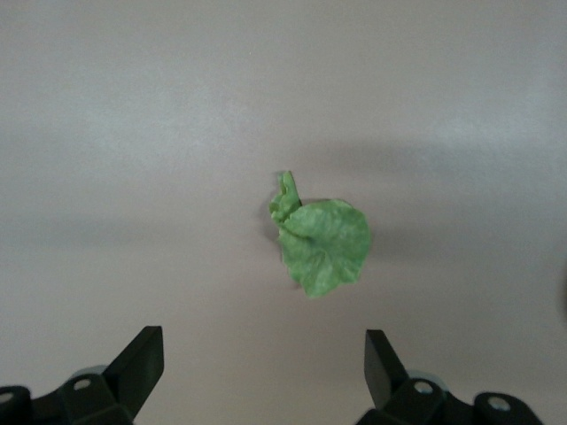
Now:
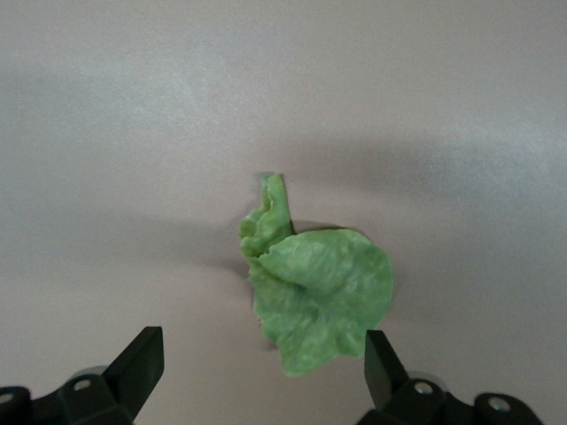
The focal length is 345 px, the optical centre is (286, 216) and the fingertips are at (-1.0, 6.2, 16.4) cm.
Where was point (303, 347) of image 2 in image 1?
[318, 278]
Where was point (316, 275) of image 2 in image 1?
[320, 229]
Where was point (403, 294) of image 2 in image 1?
[377, 238]
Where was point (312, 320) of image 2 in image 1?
[321, 260]
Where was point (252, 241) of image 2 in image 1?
[278, 214]
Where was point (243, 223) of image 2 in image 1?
[270, 204]
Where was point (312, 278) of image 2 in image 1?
[317, 232]
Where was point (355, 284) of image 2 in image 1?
[345, 233]
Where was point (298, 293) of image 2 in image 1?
[310, 243]
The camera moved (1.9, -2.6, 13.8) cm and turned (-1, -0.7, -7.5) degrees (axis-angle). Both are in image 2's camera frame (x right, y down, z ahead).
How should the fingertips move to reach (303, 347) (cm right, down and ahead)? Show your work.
In image 1: (318, 278)
Lens distortion: small
Without the rotation = (318, 278) rotated by (1, 0.7, 7.5) degrees = (314, 276)
Parallax in y = 276 - 347 = -71 px
Pixels from centre = 276 - 216 = 60 px
Depth = (focal length * move down - pixels from centre * move ahead) / parallax = (345 * (-2.6) - 60 * 13.8) / (-71) = (-897 - 828) / (-71) = -1725 / (-71) = 24.3 cm
Right of the camera = (x - centre x) * depth / focal length = (303 - 286) * 24.3 / 345 = 1.2 cm
Down from the camera = (y - centre y) * depth / focal length = (347 - 216) * 24.3 / 345 = 9.2 cm
From the fingertips = (right, down, depth) - fingertips = (1.2, 9.2, 24.3) - (-1.0, 6.2, 16.4) = (2.2, 3.0, 7.9) cm
Would closing now pinch that exact spot? no
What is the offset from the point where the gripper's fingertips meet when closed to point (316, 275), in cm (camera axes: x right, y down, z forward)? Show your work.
In image 1: (320, 229)
Lens distortion: small
Without the rotation = (320, 229) rotated by (1, 0.7, 7.5) degrees = (323, 228)
Parallax in y = 228 - 275 = -47 px
Pixels from centre = 228 - 216 = 12 px
Depth = (focal length * move down - pixels from centre * move ahead) / parallax = (345 * (-2.6) - 12 * 13.8) / (-47) = (-897 - 165.6) / (-47) = -1062.6 / (-47) = 22.6 cm
Right of the camera = (x - centre x) * depth / focal length = (316 - 286) * 22.6 / 345 = 2.0 cm
Down from the camera = (y - centre y) * depth / focal length = (275 - 216) * 22.6 / 345 = 3.9 cm
From the fingertips = (right, down, depth) - fingertips = (2.0, 3.9, 22.6) - (-1.0, 6.2, 16.4) = (3.0, -2.3, 6.2) cm
Would closing now pinch that exact spot? no
